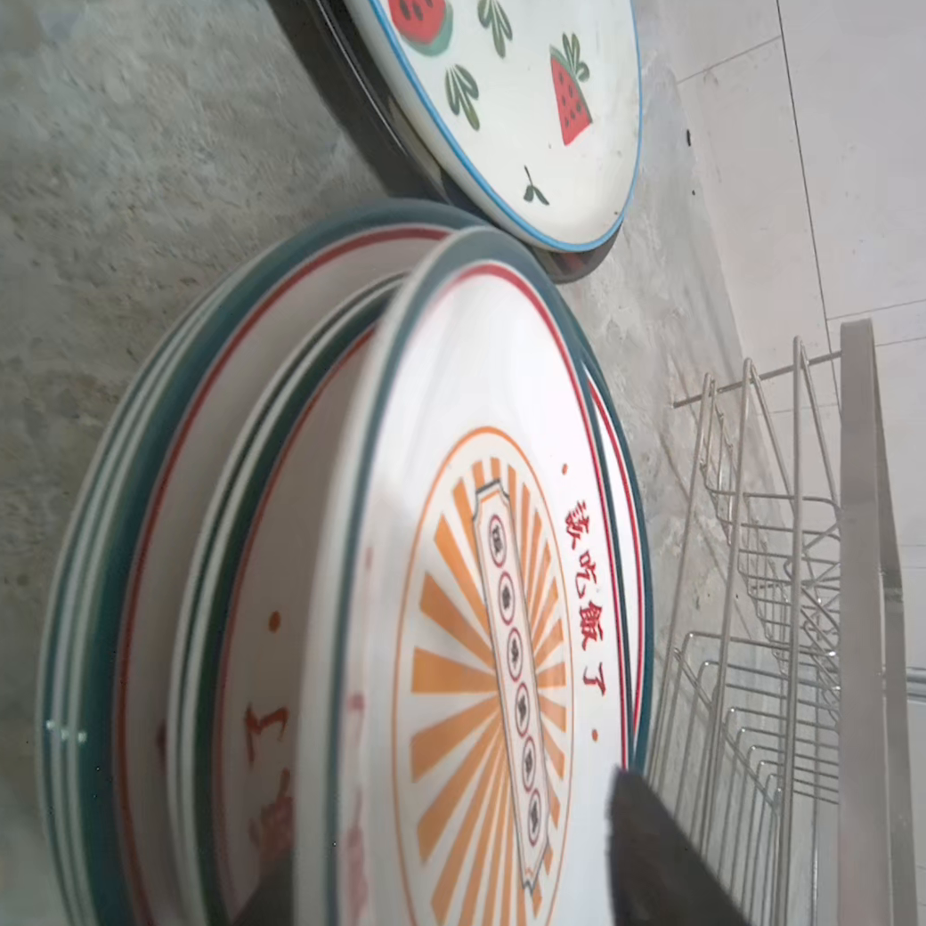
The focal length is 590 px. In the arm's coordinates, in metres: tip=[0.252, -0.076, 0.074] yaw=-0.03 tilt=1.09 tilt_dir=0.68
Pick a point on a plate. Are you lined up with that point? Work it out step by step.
Plate: pixel (467, 691)
Spot straight below the gripper: (228, 737)
Gap right in the image ≈ 0.030 m
Gap up in the image ≈ 0.009 m
Image right, in the arm's axes = (cos(yaw), sin(yaw)) = (cos(-0.03), sin(-0.03)) = (1.000, -0.030)
Image up, in the arm's axes = (-sin(yaw), cos(yaw)) = (0.030, 1.000)
Move = gap right × image right + gap up × image up = 0.030 × (1.000, -0.030) + 0.009 × (0.030, 1.000) = (0.030, 0.008) m
New position = tip + move = (0.252, -0.076) + (0.030, 0.008) = (0.282, -0.068) m
Length of the move = √(0.030² + 0.008²) = 0.031 m
Lined up (within 0.02 m)? 0.031 ≥ 0.02, so no
